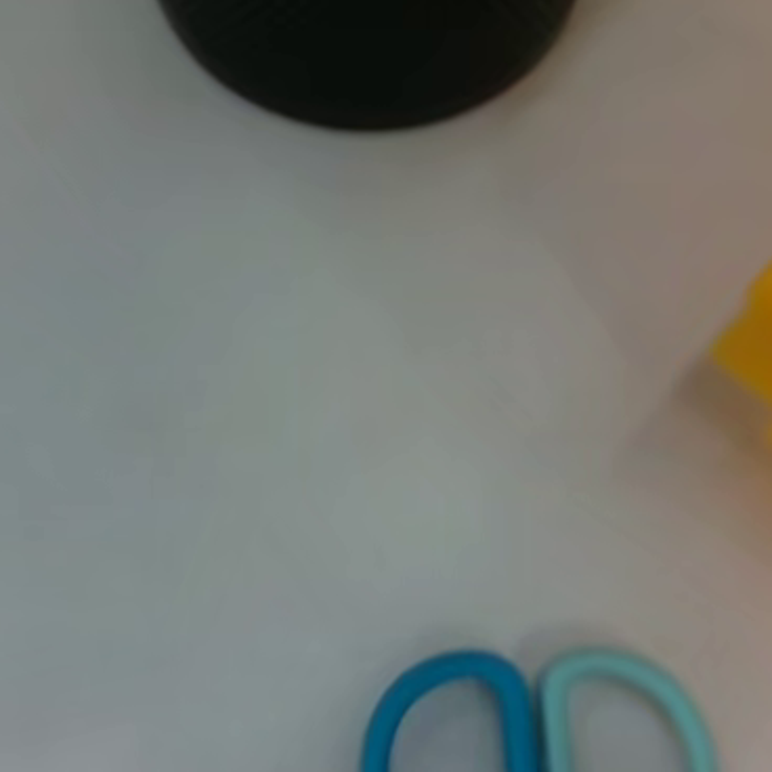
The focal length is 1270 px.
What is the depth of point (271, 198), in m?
0.22
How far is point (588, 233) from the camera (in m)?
0.22
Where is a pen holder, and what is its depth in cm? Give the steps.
Location: (336, 45)
Opposite edges: (187, 46), (548, 46)
Apparent size = 548 − 187 = 361 px
True size ≈ 6.2 cm
Depth = focal length × true size / apparent size = 1270 × 6.2 / 361 = 21.8 cm
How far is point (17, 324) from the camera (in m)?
0.22
